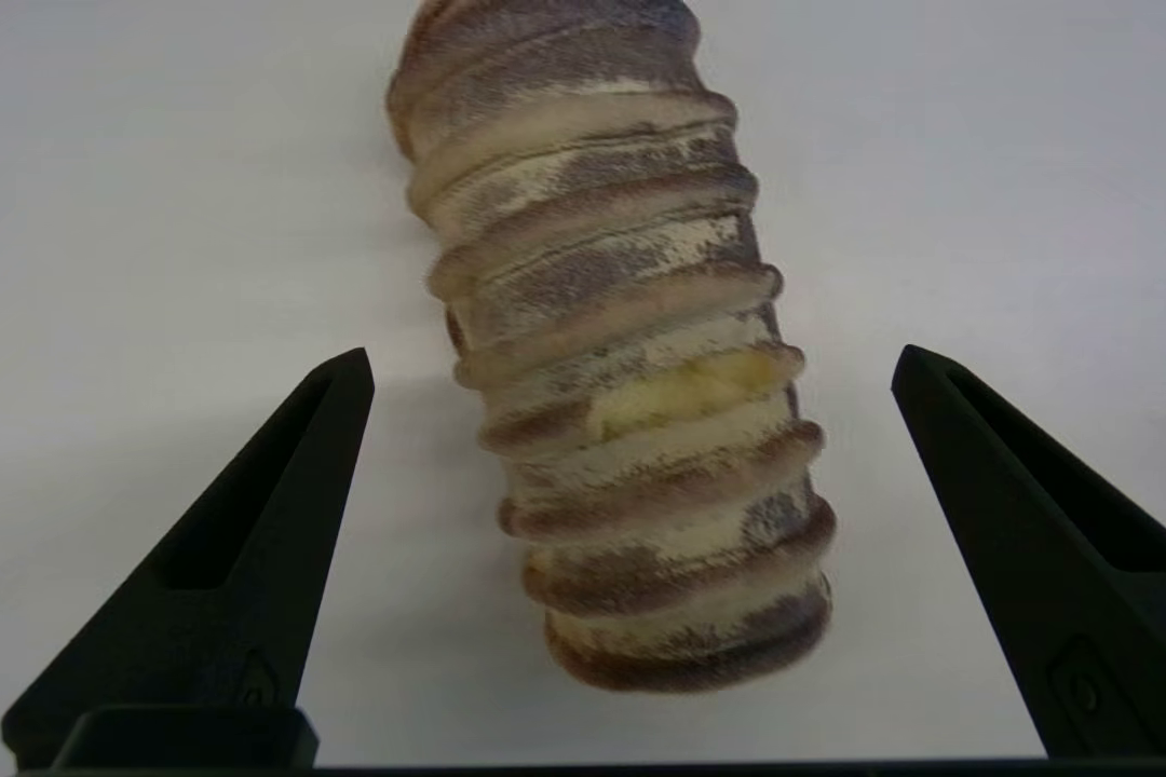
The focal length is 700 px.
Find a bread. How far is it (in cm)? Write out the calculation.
Location: (582, 192)
Opposite edges: (455, 375), (779, 287)
Size in pixels = sqrt((779 - 455)**2 + (375 - 287)**2) = 336 px
Actual size ~ 6.4 cm
Distance from the camera = focal length * actual size / size in pixels = 700 * 6.4 / 336 = 13.3 cm
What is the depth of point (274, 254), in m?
0.161
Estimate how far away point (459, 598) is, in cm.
16.0
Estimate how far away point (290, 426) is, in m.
0.096
